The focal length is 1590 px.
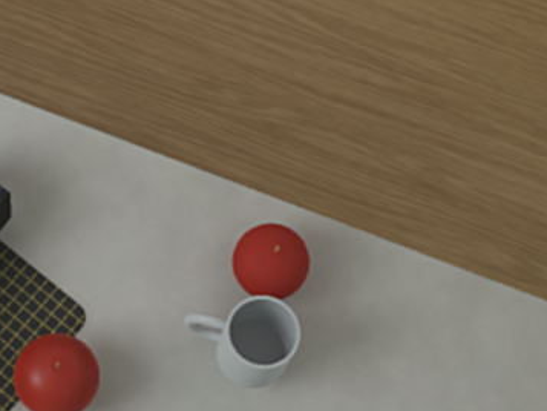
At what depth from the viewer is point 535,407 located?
1522 millimetres

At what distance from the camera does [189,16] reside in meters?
2.283

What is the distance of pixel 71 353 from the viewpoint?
55.25 inches

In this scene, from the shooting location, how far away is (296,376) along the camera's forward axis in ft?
4.918

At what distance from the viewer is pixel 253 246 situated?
147.0 centimetres

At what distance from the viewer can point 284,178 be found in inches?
87.39

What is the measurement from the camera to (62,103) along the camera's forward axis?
7.255ft

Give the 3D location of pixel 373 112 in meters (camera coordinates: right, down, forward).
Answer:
(0.142, -0.132, 2.272)

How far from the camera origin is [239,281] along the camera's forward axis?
1484 mm

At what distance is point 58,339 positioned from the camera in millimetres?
1412
